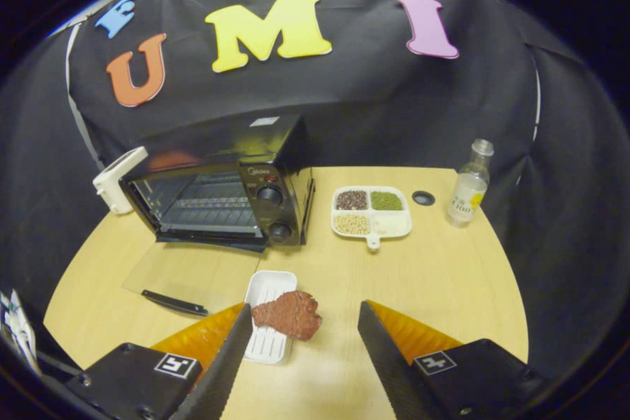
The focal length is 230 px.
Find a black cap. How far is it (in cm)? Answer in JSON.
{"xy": [423, 198], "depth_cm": 44.3}
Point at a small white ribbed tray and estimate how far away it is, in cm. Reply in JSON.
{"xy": [267, 291], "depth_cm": 31.4}
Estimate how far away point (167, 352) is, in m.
0.073
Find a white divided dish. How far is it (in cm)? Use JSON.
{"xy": [391, 226], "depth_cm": 38.8}
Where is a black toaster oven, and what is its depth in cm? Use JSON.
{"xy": [228, 189], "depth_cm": 48.9}
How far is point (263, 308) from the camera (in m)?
0.273
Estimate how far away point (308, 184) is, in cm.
44.0
